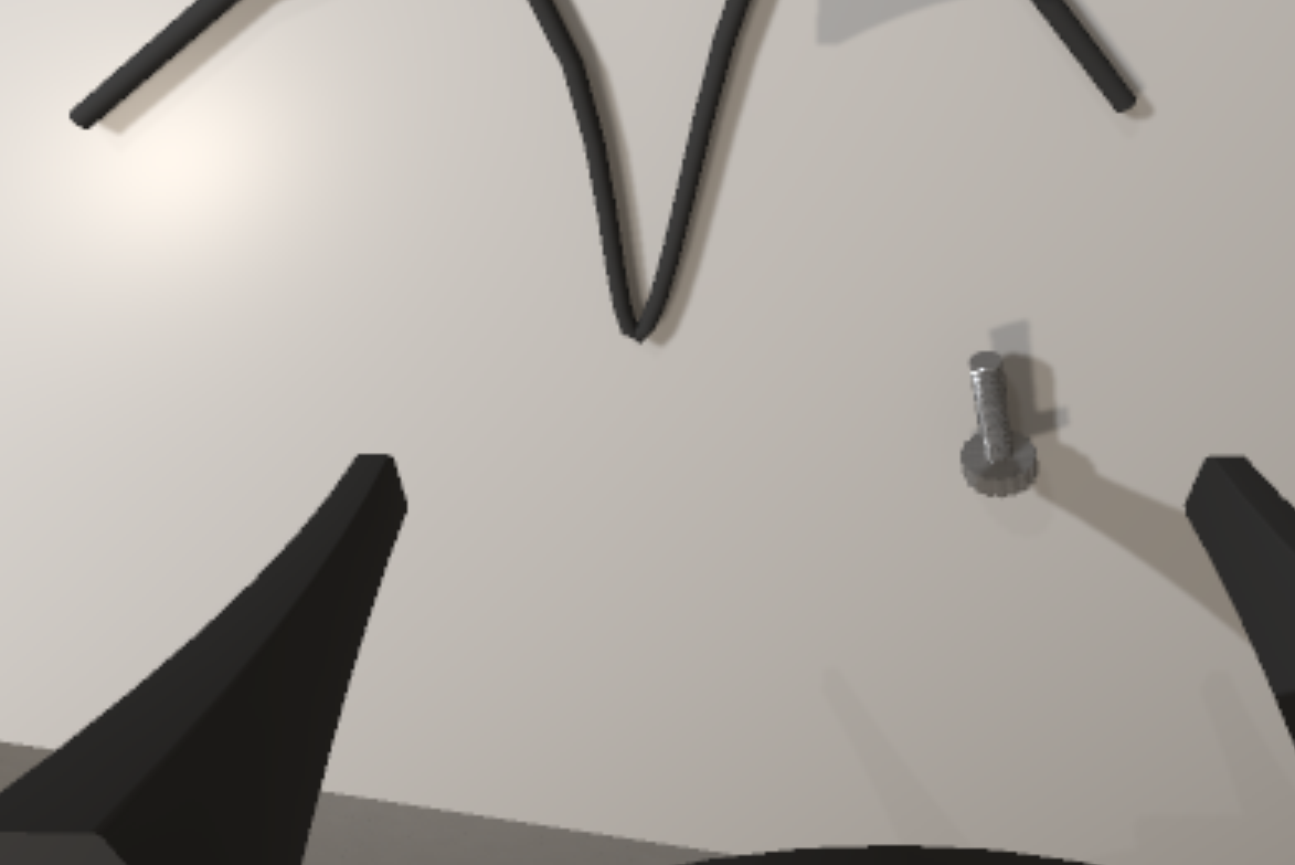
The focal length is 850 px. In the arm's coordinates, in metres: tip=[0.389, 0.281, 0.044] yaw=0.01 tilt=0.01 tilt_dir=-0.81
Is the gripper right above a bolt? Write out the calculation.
Bolt: at (995, 455)
Spot straight below the gripper: (764, 196)
Gap right in the image ≈ 0.061 m
Gap up in the image ≈ -0.067 m
Image right, in the arm's axes = (cos(yaw), sin(yaw)) = (cos(0.01), sin(0.01)) = (1.000, 0.010)
Image up, in the arm's axes = (-sin(yaw), cos(yaw)) = (-0.010, 1.000)
Move = gap right · image right + gap up · image up = 0.061 · (1.000, 0.010) + (-0.067) · (-0.010, 1.000) = (0.062, -0.066) m
Target = tip + move = (0.389, 0.281) + (0.062, -0.066) = (0.451, 0.215) m
Distance to move = √(0.062² + (-0.066)²) = 0.091 m
Lined up (within 0.02 m)? 0.091 ≥ 0.02, so no
